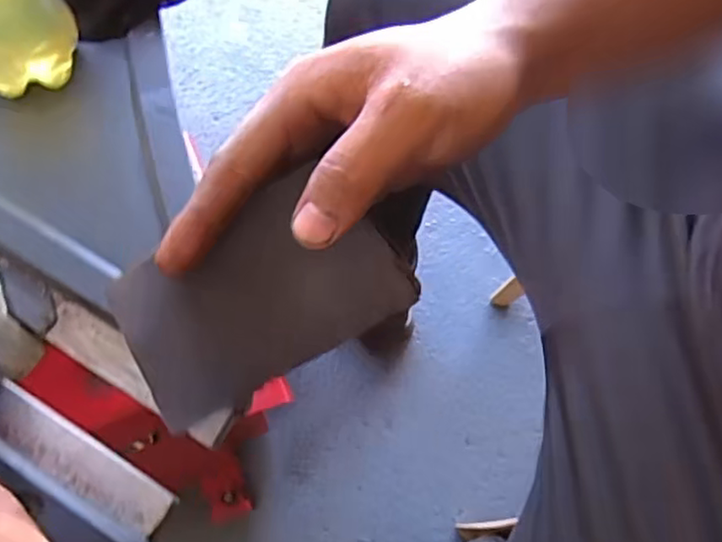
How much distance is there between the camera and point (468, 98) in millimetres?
240

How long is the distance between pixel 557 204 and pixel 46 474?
35.9 centimetres

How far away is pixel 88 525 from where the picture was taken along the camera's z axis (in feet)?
0.890

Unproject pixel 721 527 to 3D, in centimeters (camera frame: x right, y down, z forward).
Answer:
(18.5, 13.1, 33.4)

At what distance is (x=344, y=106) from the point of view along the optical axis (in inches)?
9.91

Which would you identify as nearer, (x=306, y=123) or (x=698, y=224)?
(x=306, y=123)

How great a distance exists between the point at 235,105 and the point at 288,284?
36.95 inches

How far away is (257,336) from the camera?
265 mm

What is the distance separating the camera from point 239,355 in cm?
26.4

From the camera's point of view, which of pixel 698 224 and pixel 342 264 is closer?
pixel 342 264

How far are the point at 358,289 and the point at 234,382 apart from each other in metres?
0.063

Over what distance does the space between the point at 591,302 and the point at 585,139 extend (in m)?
0.112

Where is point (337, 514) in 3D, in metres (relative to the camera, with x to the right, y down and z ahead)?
(-0.031, 0.330, 0.883)

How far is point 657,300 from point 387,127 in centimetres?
27.3

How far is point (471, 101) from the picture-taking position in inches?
9.47

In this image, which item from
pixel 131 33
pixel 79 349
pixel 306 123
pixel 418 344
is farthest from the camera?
pixel 418 344

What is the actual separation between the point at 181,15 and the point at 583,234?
3.204 feet

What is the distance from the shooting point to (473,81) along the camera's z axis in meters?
0.242

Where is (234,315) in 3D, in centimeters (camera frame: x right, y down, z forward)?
(-5.2, 1.8, 26.5)

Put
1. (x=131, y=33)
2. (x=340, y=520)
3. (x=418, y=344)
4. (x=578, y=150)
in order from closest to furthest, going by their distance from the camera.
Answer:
(x=131, y=33) → (x=578, y=150) → (x=340, y=520) → (x=418, y=344)

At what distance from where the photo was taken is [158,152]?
357 millimetres

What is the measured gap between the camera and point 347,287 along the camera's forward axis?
0.266 meters

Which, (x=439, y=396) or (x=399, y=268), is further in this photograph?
(x=439, y=396)
